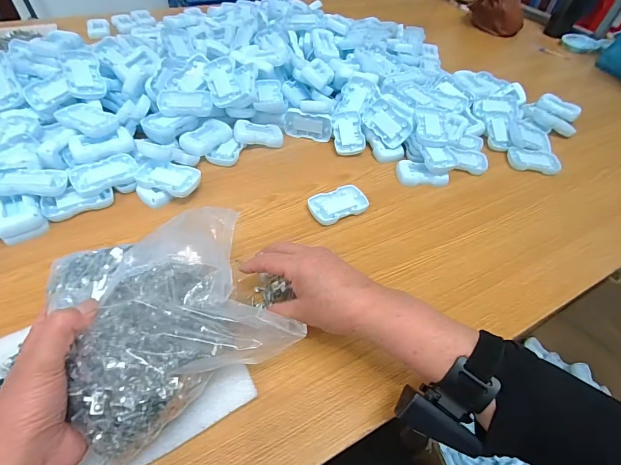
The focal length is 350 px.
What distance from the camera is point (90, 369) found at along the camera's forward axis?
25.7 centimetres

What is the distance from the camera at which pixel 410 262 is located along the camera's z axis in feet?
1.588

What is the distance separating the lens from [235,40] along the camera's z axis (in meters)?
0.757

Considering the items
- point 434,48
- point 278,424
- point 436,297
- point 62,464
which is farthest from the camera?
point 434,48

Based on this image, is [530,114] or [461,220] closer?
[461,220]

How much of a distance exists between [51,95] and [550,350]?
1.345 metres

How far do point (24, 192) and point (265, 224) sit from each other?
1.065 ft

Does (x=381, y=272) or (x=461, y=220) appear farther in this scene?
(x=461, y=220)

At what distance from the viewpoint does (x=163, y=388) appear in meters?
0.266

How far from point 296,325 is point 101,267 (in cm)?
18.3

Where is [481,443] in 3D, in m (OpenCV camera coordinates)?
(0.142, 0.175, 0.286)

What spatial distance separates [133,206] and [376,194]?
37.8 centimetres

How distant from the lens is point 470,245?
0.514 metres

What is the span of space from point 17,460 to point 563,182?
2.611ft

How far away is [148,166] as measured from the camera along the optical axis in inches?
20.71

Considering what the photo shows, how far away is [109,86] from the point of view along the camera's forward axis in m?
0.609

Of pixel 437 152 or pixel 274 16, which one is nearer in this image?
pixel 437 152

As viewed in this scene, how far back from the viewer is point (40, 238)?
0.470 m

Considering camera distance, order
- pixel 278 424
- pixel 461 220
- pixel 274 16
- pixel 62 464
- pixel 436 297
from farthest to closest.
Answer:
pixel 274 16, pixel 461 220, pixel 436 297, pixel 278 424, pixel 62 464

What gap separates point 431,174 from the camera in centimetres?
59.2

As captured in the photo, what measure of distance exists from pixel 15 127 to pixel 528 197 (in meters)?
0.842

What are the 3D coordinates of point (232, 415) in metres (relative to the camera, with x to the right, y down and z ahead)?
(-0.076, 0.178, 0.336)

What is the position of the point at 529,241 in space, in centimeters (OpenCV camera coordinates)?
(33.3, 1.3, 52.3)
